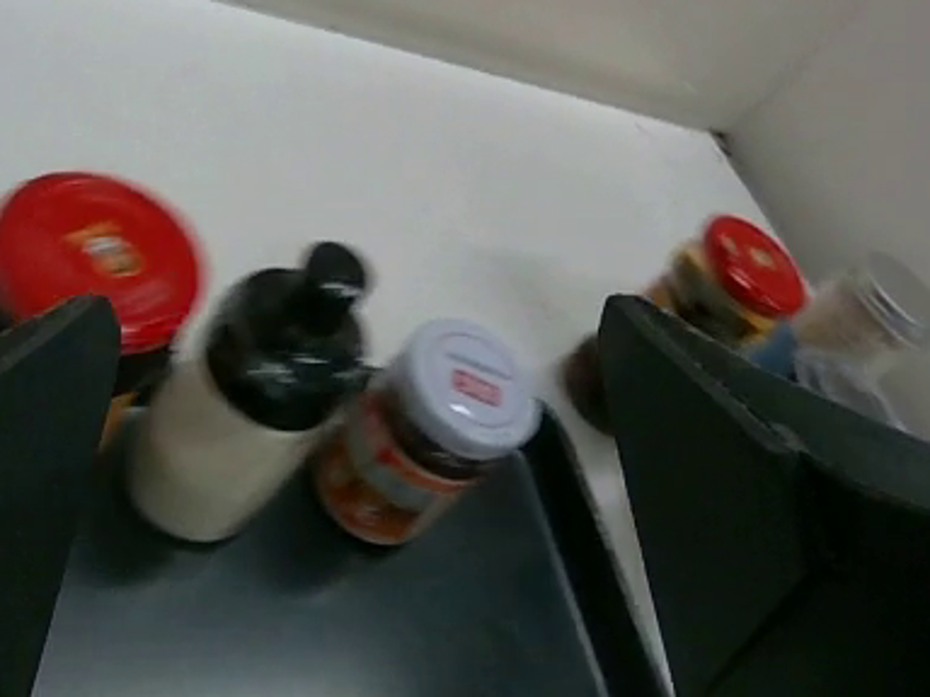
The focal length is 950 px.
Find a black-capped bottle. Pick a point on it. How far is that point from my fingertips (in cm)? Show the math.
Where the fingertips would meet: at (353, 317), depth ≈ 14.9 cm
Black-capped bottle: at (238, 417), depth ≈ 32.2 cm
Ahead = object depth − fingertip depth = 32.2 − 14.9 = 17.3 cm
Right of the fingertips ≈ -4.5 cm
Down from the fingertips ≈ 5.4 cm
Total distance = √(ahead² + right² + down²) = √(17.3² + (-4.5)² + 5.4²) = 18.7 cm
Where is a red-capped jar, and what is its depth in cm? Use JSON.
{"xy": [71, 233], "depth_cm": 28.0}
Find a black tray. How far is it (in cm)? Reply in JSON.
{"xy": [296, 652], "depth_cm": 37.2}
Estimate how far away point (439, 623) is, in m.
0.411
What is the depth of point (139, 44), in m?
0.576
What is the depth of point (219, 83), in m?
0.588
